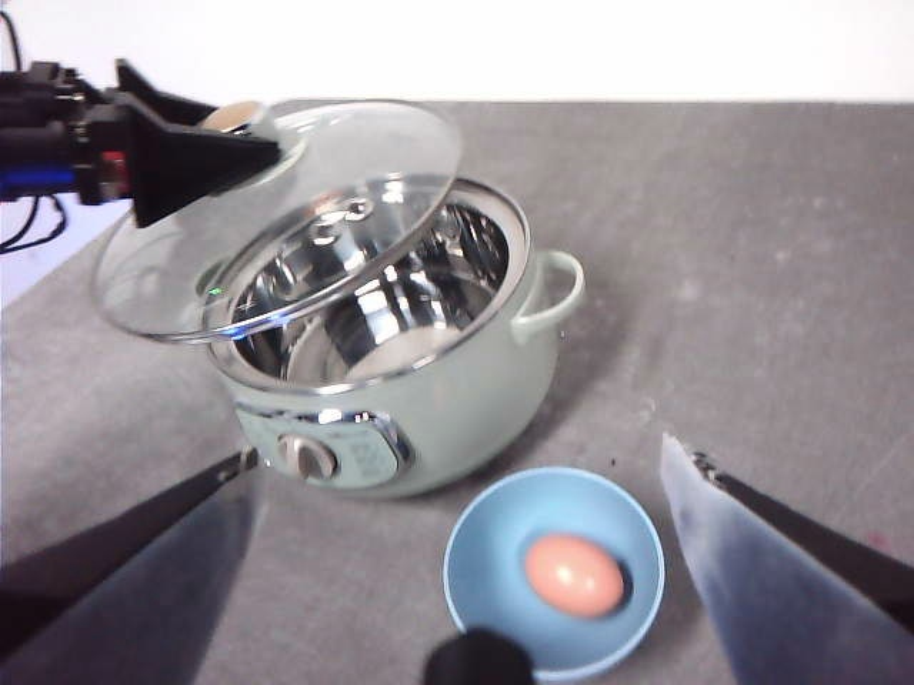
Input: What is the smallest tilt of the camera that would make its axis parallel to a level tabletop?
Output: 43°.
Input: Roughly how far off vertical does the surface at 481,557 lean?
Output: 27°.
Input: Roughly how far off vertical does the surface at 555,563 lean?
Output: 79°.
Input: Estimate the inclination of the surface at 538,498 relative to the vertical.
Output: 23°.
